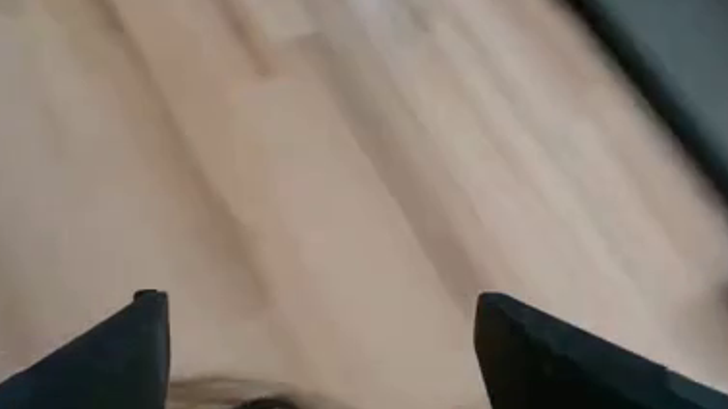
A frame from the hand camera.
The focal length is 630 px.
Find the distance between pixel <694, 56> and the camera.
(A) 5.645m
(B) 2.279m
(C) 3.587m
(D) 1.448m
B

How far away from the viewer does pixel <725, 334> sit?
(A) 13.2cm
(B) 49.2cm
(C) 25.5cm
B

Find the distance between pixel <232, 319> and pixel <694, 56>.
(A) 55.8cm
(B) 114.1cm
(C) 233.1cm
C

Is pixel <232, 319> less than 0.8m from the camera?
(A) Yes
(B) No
A

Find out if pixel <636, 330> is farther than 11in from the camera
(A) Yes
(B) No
A

